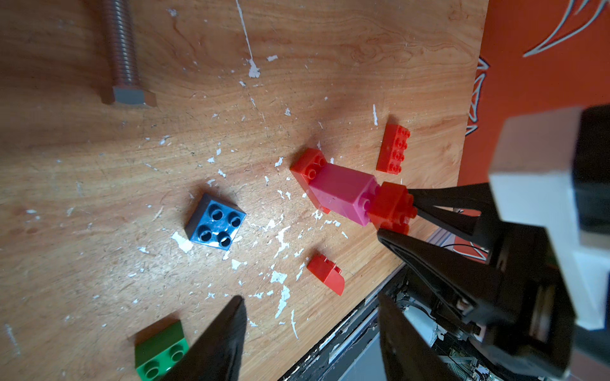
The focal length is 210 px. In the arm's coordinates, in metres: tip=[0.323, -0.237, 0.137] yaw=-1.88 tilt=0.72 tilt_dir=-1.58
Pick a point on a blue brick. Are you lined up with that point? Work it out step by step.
Blue brick: pixel (217, 218)
Going straight down, the gripper lands at: (227, 226)
Gap right in the image ≈ -0.007 m
Gap up in the image ≈ 0.008 m
Image right, in the arm's axes = (cos(yaw), sin(yaw)) = (cos(-1.88), sin(-1.88)) = (-0.304, -0.953)
Image up, in the arm's axes = (-sin(yaw), cos(yaw)) = (0.953, -0.304)
Move = gap right * image right + gap up * image up = -0.007 * (-0.304, -0.953) + 0.008 * (0.953, -0.304) = (0.010, 0.004) m
New position = tip + move = (0.323, -0.237) + (0.010, 0.004) = (0.333, -0.233) m
Length of the move = sqrt(0.010^2 + 0.004^2) = 0.011 m
Lined up (within 0.02 m)? 0.011 < 0.02, so yes
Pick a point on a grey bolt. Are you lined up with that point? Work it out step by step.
Grey bolt: pixel (128, 91)
Going straight down, the gripper lands at: (227, 226)
Gap right in the image ≈ -0.044 m
Gap up in the image ≈ 0.089 m
Image right, in the arm's axes = (cos(yaw), sin(yaw)) = (cos(-1.88), sin(-1.88)) = (-0.304, -0.953)
Image up, in the arm's axes = (-sin(yaw), cos(yaw)) = (0.953, -0.304)
Move = gap right * image right + gap up * image up = -0.044 * (-0.304, -0.953) + 0.089 * (0.953, -0.304) = (0.098, 0.015) m
New position = tip + move = (0.323, -0.237) + (0.098, 0.015) = (0.421, -0.222) m
Length of the move = sqrt(0.098^2 + 0.015^2) = 0.099 m
Lined up (within 0.02 m)? 0.099 >= 0.02, so no
